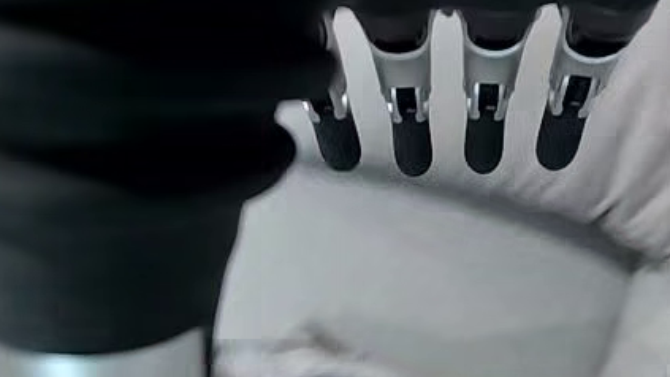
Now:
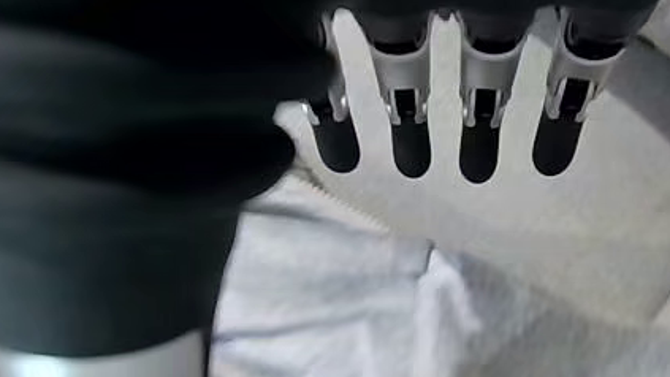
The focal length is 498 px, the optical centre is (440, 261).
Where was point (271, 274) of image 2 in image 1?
out of view
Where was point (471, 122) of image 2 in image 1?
on the gripper
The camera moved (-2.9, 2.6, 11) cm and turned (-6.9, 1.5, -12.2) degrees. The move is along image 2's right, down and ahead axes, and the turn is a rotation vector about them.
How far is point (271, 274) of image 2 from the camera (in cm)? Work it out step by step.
In image 1: out of view, so can't triangulate
Depth by eye ≈ 15.9 cm
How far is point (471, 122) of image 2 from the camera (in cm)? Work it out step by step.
In image 1: it moves with the camera, so can't triangulate
Depth by eye ≈ 15.5 cm
